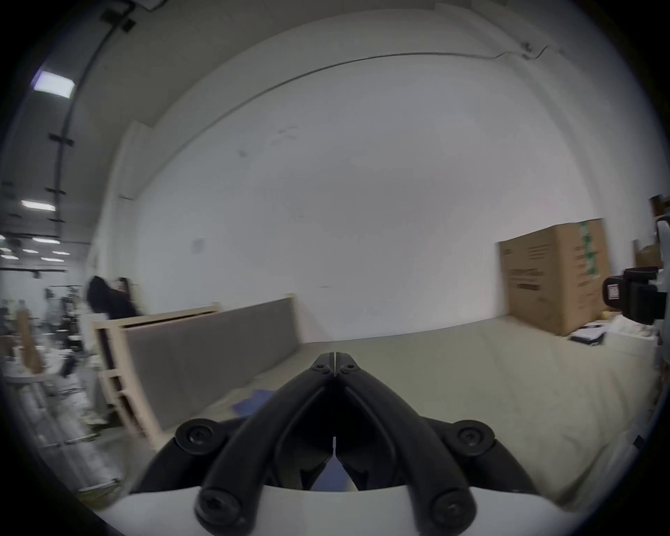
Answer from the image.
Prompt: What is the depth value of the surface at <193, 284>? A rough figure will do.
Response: Approx. 1.8 m

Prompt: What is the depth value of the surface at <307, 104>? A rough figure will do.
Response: Approx. 1.5 m

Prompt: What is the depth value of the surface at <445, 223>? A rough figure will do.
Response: Approx. 1.2 m

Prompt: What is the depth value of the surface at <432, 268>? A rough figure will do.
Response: Approx. 1.2 m

